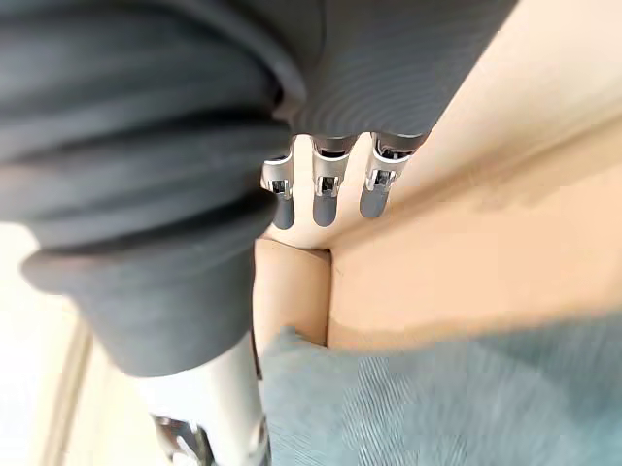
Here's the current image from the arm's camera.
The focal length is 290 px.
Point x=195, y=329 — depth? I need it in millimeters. Point x=195, y=329 sits about 63 millimeters away.
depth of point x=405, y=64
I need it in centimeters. Roughly 6.2 centimeters from the viewpoint.
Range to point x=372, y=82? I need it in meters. I'd say 0.065 meters.
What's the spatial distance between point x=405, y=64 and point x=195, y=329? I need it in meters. Close to 0.072 meters.
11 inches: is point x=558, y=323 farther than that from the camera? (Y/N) N
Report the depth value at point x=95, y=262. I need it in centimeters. Depth: 4.9 centimeters.
